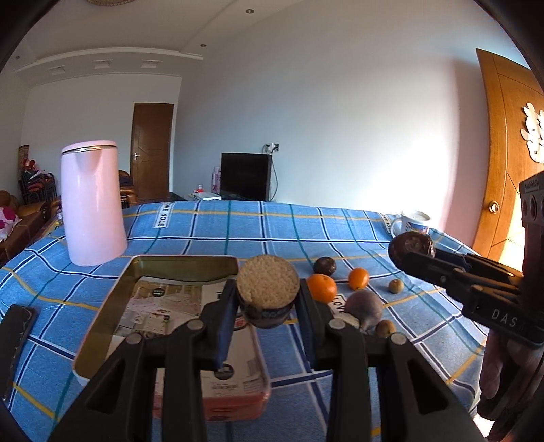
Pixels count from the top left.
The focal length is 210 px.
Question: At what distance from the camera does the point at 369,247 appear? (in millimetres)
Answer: about 463 millimetres

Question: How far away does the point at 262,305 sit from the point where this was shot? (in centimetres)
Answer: about 9 centimetres

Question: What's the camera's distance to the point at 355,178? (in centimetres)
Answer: about 130 centimetres

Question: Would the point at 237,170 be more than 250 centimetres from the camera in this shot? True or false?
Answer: false

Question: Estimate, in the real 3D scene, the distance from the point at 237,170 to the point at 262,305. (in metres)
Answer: about 2.00 metres

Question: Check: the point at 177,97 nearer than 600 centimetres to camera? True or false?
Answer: true

